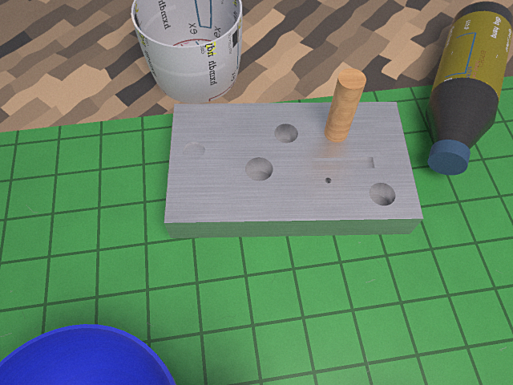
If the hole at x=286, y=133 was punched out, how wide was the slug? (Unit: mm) ~20 mm
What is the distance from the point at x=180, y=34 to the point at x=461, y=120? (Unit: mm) ~278 mm
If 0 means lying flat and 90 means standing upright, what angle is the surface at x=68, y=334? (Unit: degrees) ~84 degrees
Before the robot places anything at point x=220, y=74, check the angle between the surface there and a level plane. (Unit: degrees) ~85 degrees
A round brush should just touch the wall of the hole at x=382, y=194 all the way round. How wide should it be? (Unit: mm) ~20 mm
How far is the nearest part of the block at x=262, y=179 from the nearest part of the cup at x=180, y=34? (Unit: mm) ~22 mm
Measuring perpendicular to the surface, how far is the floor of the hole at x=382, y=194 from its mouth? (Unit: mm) ~19 mm
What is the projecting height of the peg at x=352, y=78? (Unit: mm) ~64 mm
